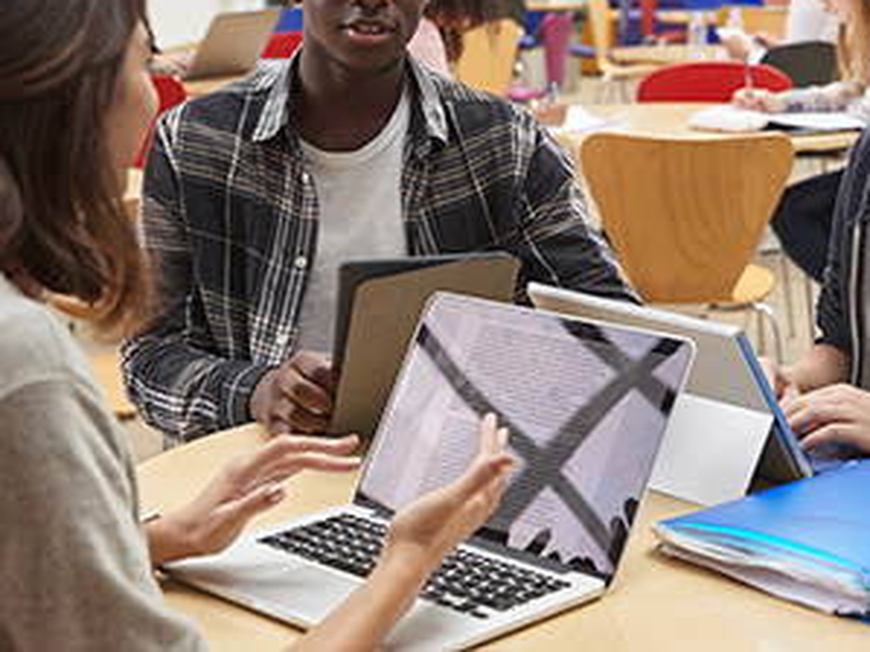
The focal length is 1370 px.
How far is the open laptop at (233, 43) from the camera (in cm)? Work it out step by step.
Edges: (185, 77), (281, 9)
Physical size ≈ 43.9 cm
Size in pixels = √((281 - 185)² + (77 - 9)²) = 118 px
Depth = focal length × physical size / size in pixels = 1370 × 43.9 / 118 = 509.7 cm
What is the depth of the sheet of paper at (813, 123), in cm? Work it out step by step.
Edges: (769, 125), (869, 121)
Physical size ≈ 29.3 cm
Size in pixels = √((869 - 769)² + (125 - 121)²) = 100 px
Depth = focal length × physical size / size in pixels = 1370 × 29.3 / 100 = 401.4 cm
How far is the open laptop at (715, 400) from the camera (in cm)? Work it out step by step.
Edges: (528, 286), (811, 471)
Physical size ≈ 33.2 cm
Size in pixels = √((811 - 528)² + (471 - 286)²) = 338 px
Depth = focal length × physical size / size in pixels = 1370 × 33.2 / 338 = 134.6 cm
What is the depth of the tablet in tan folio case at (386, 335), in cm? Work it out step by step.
Edges: (336, 296), (514, 295)
Physical size ≈ 18.5 cm
Size in pixels = √((514 - 336)² + (296 - 295)²) = 178 px
Depth = focal length × physical size / size in pixels = 1370 × 18.5 / 178 = 142.4 cm
